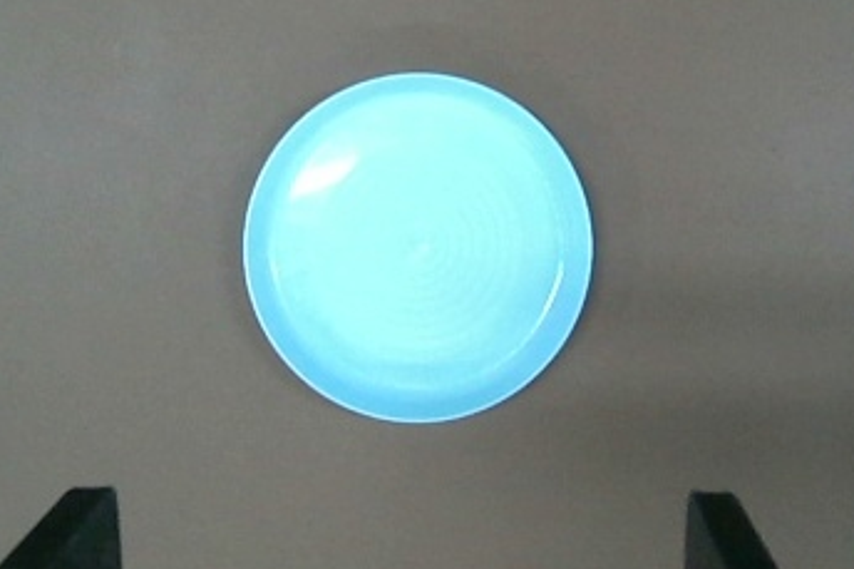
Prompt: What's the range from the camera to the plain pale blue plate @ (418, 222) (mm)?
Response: 527 mm

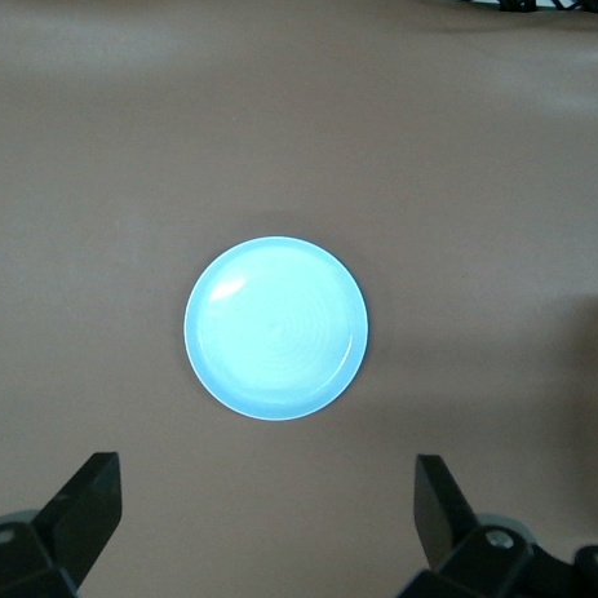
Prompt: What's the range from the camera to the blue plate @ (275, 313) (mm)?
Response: 520 mm

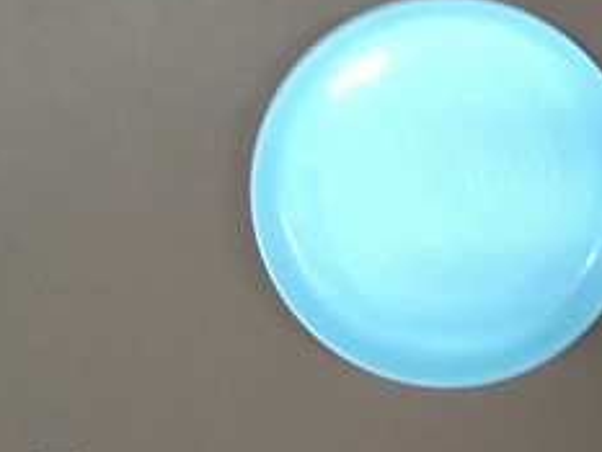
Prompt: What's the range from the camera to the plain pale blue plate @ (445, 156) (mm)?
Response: 488 mm

